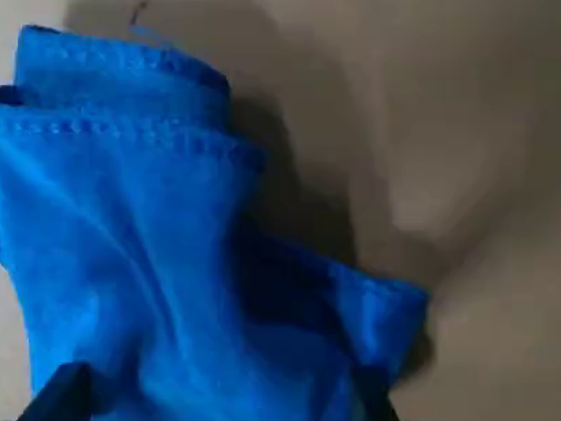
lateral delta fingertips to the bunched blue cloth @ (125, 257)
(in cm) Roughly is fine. 2 centimeters to the left
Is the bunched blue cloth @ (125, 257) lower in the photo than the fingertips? no
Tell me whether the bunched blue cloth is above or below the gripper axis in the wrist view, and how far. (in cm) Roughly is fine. 4 centimeters up
